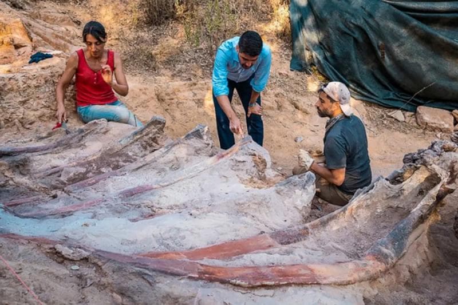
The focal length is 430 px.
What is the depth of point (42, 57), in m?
3.987
